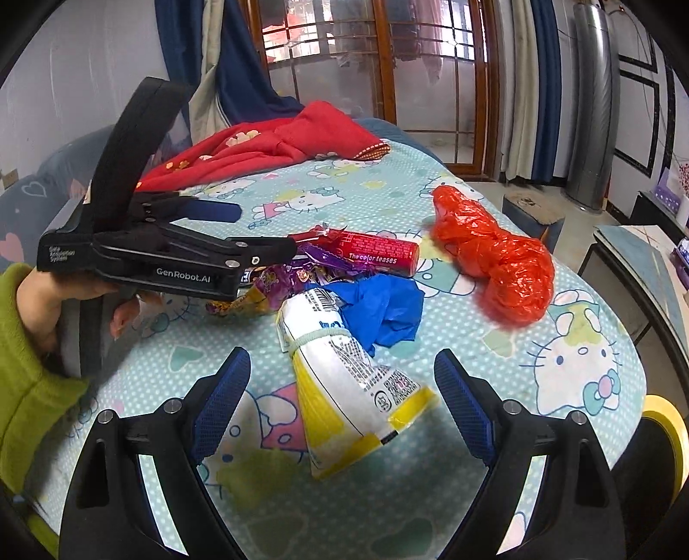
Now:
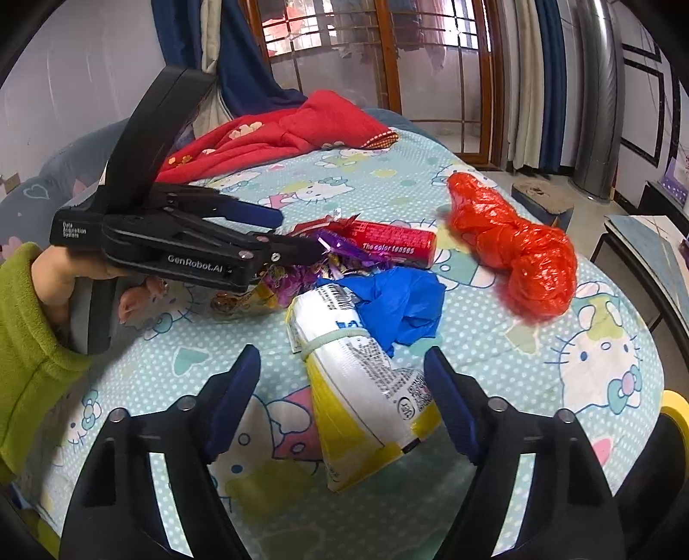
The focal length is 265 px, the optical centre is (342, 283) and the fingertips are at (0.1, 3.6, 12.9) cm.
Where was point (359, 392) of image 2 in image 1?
[340, 386]
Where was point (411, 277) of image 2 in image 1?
[392, 283]
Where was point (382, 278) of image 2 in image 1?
[365, 284]
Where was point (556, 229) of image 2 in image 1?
[535, 240]
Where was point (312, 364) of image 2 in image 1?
[298, 361]
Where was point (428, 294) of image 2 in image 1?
[408, 299]
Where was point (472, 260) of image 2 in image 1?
[454, 269]
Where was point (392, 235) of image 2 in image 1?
[376, 246]
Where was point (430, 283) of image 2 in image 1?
[409, 289]
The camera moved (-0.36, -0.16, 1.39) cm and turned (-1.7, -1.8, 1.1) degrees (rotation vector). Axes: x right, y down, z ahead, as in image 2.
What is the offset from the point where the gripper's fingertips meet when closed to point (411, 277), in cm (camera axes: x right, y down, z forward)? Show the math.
In image 1: (392, 283)
Lens distortion: too large to triangulate
Depth by eye ≈ 14.3 cm
Right of the camera = (x - centre x) · depth / focal length = (411 - 342) · 14.3 / 265 = 3.7 cm
Down from the camera = (y - centre y) · depth / focal length = (277 - 283) · 14.3 / 265 = -0.3 cm
Offset = (right, down, depth) - fingertips = (3.7, -0.3, 14.3) - (0.1, 3.6, 12.9) = (3.6, -3.9, 1.4) cm
If I closed now, would that point be between the fingertips? no
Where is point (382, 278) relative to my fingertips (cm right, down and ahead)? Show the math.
In image 1: (365, 284)
Lens distortion: small
With the camera's turn undone = (365, 284) rotated by (1.7, 1.8, -1.1) degrees = (373, 276)
Parallax in x = 373 - 382 = -9 px, too small to triangulate
Depth by eye ≈ 14.9 cm
Right of the camera = (x - centre x) · depth / focal length = (382 - 342) · 14.9 / 265 = 2.2 cm
Down from the camera = (y - centre y) · depth / focal length = (278 - 283) · 14.9 / 265 = -0.3 cm
Offset = (right, down, depth) - fingertips = (2.2, -0.3, 14.9) - (0.1, 3.6, 12.9) = (2.1, -3.9, 2.0) cm
If I closed now, would that point be between the fingertips? no
